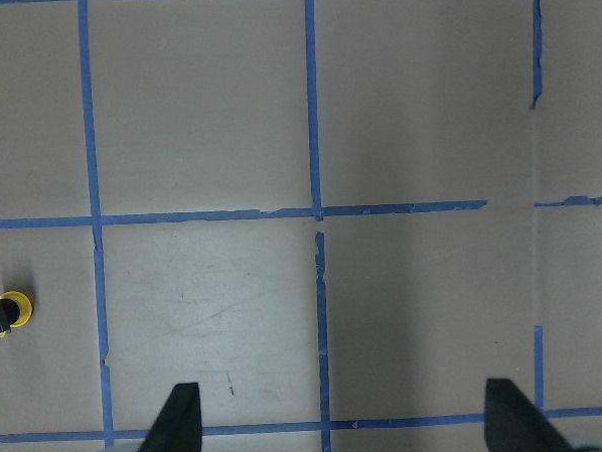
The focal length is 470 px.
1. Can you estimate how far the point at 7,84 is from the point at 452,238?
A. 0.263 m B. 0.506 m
B
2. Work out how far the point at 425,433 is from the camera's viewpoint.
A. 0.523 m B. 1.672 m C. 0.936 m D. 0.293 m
A
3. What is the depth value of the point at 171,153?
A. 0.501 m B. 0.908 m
A
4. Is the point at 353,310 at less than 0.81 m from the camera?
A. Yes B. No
A
